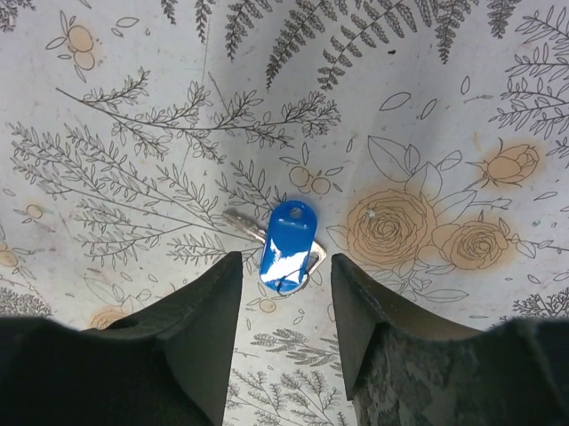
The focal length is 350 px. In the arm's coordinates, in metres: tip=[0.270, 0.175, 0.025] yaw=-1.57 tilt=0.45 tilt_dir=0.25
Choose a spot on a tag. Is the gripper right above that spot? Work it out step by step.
Tag: at (291, 231)
Spot straight below the gripper: (290, 242)
Offset right in the image ≈ 0.001 m
Offset up in the image ≈ 0.006 m
Image right, in the arm's axes = (cos(yaw), sin(yaw)) = (cos(-1.57), sin(-1.57)) = (0.001, -1.000)
Image up, in the arm's axes = (-sin(yaw), cos(yaw)) = (1.000, 0.001)
Move = offset right × image right + offset up × image up = 0.001 × (0.001, -1.000) + 0.006 × (1.000, 0.001) = (0.006, -0.001) m
New position = tip + move = (0.270, 0.175) + (0.006, -0.001) = (0.276, 0.174) m
Distance to move = √(0.006² + (-0.001)²) = 0.006 m
Lined up (within 0.02 m)? 0.006 < 0.02, so yes
